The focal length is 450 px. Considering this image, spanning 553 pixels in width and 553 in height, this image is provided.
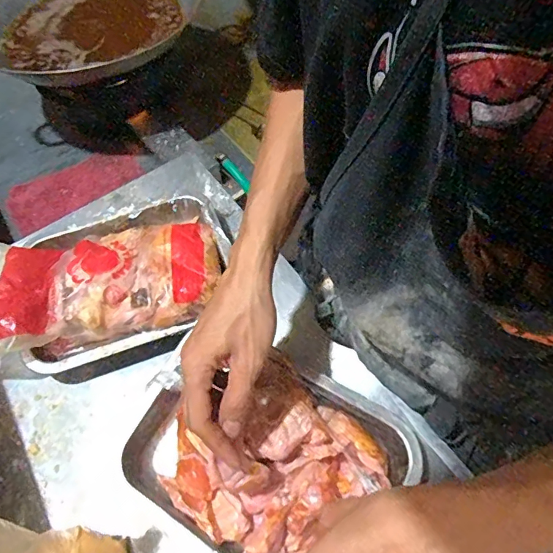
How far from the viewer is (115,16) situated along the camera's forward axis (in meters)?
0.93

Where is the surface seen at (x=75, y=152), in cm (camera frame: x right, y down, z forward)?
(-45.5, -28.3, 94.2)

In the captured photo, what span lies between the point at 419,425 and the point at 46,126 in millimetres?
965

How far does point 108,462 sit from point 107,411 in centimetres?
5.2

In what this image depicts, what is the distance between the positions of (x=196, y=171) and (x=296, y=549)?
0.48m

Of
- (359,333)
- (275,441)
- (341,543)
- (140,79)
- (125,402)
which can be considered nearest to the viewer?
(341,543)

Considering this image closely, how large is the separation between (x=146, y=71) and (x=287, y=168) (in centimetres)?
67.3

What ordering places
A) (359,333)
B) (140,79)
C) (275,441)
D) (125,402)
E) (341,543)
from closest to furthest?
(341,543)
(275,441)
(359,333)
(125,402)
(140,79)

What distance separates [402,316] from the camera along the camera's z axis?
371 millimetres

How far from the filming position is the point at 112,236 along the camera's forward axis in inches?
21.54

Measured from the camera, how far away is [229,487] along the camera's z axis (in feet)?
1.26

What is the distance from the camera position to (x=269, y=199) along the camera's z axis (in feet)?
1.23

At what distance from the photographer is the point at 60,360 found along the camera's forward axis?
0.48m

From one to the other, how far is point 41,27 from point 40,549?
3.094 ft

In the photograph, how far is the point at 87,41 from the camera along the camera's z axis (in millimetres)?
862

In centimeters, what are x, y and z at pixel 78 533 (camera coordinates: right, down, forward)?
(-18.9, 23.8, 43.5)

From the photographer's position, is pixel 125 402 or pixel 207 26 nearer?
pixel 125 402

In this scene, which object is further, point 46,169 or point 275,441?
point 46,169

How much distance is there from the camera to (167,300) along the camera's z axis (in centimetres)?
49.4

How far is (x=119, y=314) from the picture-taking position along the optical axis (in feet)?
1.60

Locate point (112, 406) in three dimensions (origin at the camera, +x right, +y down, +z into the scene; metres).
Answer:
(-0.189, 0.146, 0.514)

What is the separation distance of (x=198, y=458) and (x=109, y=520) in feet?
0.37

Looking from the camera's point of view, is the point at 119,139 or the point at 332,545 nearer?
the point at 332,545
